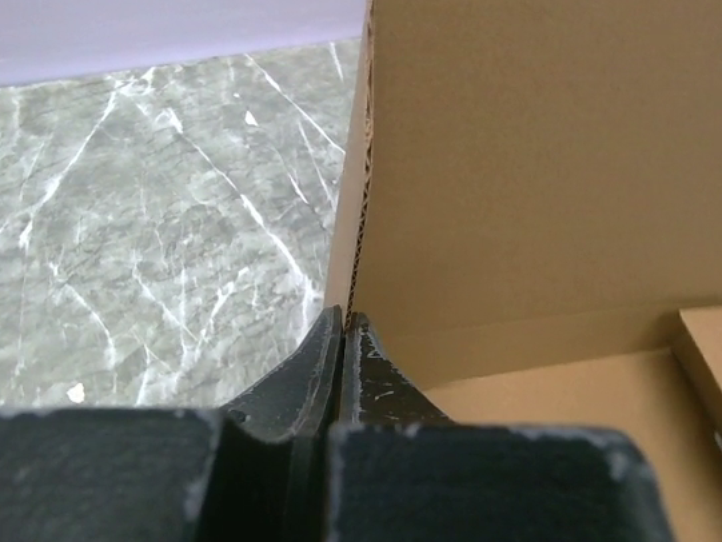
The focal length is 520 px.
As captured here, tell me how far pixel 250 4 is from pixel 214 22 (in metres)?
0.037

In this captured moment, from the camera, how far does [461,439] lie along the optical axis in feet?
0.109

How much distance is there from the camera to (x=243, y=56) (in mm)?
484

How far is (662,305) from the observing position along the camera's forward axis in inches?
12.09

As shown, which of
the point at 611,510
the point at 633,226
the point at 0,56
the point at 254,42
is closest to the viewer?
the point at 611,510

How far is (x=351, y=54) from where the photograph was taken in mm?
520

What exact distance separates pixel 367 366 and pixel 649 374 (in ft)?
1.010

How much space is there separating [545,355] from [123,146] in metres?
0.335

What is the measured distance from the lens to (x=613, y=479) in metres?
0.032

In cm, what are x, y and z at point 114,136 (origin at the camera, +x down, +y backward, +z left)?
(-10.2, -39.5, 18.7)

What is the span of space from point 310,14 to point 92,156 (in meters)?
0.262

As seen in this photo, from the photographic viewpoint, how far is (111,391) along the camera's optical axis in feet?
0.937

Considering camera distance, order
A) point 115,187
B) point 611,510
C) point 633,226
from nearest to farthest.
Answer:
point 611,510, point 633,226, point 115,187

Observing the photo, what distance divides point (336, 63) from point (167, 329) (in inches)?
12.58

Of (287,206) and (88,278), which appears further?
(287,206)

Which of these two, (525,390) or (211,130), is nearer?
(525,390)

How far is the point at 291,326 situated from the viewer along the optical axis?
1.082 ft

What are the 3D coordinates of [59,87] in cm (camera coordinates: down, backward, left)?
(-14.6, -41.4, 24.0)

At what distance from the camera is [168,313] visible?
1.048 ft

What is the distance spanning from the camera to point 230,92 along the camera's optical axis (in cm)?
45.0

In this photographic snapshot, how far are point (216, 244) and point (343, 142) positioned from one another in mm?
149

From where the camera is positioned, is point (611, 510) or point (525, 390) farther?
point (525, 390)

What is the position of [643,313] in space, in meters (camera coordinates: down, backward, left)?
(0.025, -0.308, -0.169)
